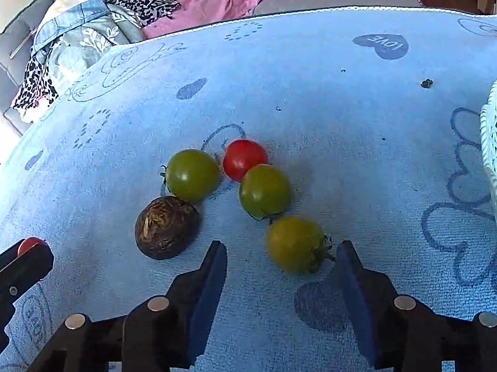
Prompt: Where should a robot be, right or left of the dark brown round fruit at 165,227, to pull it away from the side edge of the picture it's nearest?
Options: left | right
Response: right

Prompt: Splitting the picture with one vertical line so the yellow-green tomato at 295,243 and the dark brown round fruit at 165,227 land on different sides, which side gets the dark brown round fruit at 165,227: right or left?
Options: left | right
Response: left

